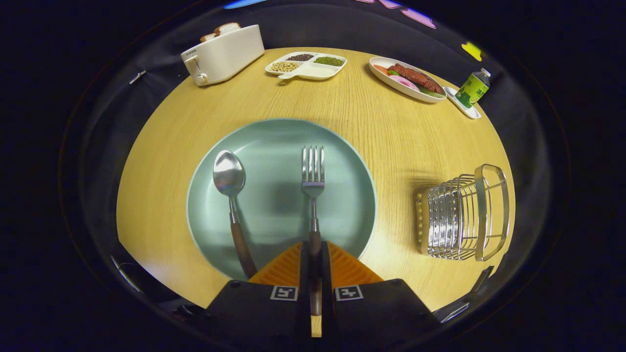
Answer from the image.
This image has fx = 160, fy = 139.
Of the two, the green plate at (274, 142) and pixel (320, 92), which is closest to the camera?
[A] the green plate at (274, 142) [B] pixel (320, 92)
A
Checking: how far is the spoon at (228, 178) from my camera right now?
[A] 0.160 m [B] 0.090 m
A
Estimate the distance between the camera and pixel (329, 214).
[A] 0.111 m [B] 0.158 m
B
